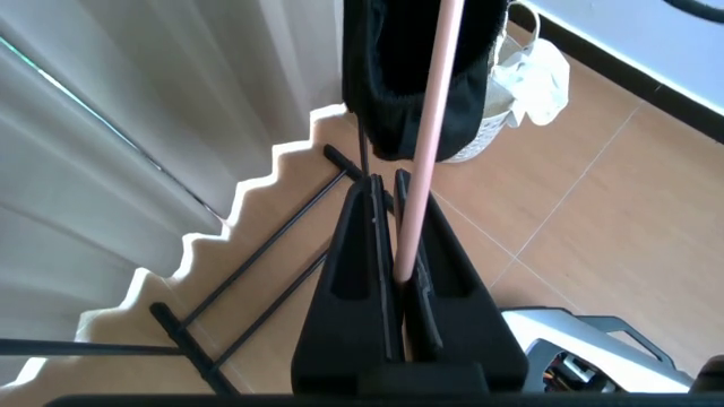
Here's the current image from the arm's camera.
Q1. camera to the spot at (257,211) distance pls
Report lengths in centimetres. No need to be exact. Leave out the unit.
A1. 124

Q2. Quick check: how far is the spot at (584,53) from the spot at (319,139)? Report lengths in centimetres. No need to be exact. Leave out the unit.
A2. 108

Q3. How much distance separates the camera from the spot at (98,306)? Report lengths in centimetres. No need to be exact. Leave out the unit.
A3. 106

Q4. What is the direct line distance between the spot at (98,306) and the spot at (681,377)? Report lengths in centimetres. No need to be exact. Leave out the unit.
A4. 149

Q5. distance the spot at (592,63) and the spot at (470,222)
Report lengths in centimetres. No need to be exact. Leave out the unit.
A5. 84

